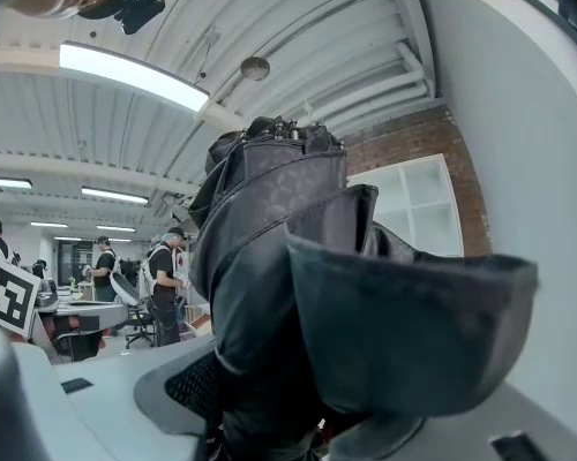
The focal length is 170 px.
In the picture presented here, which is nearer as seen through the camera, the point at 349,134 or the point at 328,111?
the point at 328,111

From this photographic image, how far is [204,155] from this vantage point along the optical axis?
2364 millimetres

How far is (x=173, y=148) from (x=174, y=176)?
842 millimetres

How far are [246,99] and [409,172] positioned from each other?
165.8 cm

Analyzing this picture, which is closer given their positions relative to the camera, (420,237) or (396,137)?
(420,237)

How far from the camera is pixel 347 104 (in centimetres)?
124.9

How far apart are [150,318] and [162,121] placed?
2.814 meters

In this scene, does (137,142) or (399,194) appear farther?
(137,142)

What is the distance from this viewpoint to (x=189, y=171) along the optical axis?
2.692 meters

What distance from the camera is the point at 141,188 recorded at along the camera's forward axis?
2707 mm

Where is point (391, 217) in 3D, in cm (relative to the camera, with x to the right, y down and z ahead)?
(76.6, -11.2, 121.1)

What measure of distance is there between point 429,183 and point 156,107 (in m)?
2.613

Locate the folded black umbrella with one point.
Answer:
[274,295]

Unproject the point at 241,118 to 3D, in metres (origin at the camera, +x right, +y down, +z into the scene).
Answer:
(-0.507, -1.274, 1.786)

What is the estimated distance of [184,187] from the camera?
2945 millimetres

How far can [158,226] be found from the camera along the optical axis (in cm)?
362.2

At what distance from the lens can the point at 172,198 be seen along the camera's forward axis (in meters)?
3.284

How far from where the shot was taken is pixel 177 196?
334.1 cm
